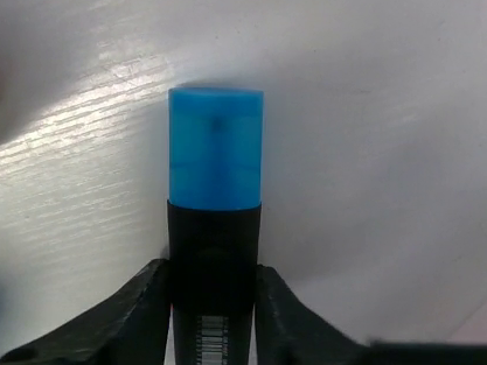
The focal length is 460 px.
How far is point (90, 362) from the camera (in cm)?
7.6
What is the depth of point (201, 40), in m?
0.127
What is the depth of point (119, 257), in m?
0.148
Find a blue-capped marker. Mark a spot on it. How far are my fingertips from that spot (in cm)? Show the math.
Where the fingertips would meet: pixel (211, 273), depth ≈ 14.9 cm
Blue-capped marker: pixel (215, 121), depth ≈ 12.1 cm
Ahead = object depth − fingertip depth = 12.1 − 14.9 = -2.8 cm
Right of the fingertips ≈ 0.2 cm
Down from the fingertips ≈ -4.3 cm
Total distance = √(ahead² + right² + down²) = √((-2.8)² + 0.2² + (-4.3)²) = 5.1 cm
